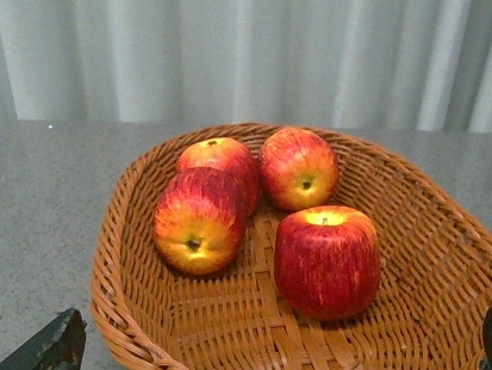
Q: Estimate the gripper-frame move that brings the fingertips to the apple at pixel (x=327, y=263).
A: 4.4 centimeters right; 8.8 centimeters down; 14.1 centimeters forward
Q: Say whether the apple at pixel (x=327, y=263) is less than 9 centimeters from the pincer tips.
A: no
